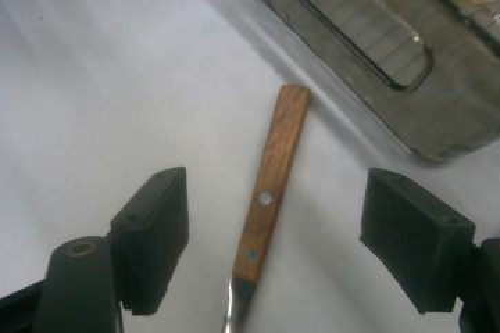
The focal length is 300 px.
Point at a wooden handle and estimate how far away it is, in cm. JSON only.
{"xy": [272, 172], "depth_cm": 14.5}
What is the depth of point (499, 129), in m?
0.10
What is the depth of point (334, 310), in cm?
13.8
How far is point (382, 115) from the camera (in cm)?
14.7
